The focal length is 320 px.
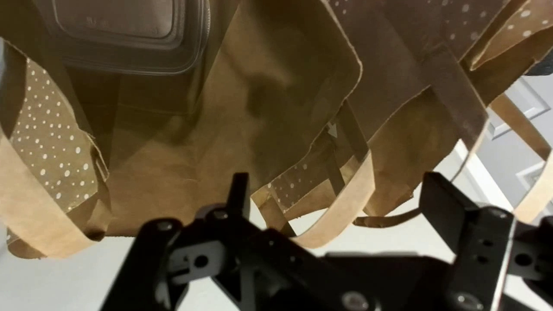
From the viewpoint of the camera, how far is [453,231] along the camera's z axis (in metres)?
0.132

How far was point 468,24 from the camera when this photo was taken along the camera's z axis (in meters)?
0.201

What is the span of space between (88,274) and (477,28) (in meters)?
0.666

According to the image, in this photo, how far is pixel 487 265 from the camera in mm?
83

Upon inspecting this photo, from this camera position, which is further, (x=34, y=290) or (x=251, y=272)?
(x=34, y=290)

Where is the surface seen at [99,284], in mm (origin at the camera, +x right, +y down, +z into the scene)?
(-320, 230, 567)

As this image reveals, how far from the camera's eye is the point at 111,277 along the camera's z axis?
1.887ft

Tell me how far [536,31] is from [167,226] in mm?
250

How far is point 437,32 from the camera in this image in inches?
8.56

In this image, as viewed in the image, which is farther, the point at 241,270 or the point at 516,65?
the point at 516,65

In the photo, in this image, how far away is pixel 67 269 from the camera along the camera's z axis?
57.0 centimetres

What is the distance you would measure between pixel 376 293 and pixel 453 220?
70 millimetres

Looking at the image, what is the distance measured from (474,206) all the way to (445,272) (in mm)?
55

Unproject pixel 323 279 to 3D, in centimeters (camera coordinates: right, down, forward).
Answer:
(1.1, 2.9, 7.5)

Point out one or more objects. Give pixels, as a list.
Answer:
- tan paper handle (352, 198)
- clear plastic container (129, 42)

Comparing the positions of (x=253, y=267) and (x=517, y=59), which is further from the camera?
(x=517, y=59)

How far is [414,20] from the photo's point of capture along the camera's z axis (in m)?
0.227

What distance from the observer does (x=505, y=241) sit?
0.093 meters
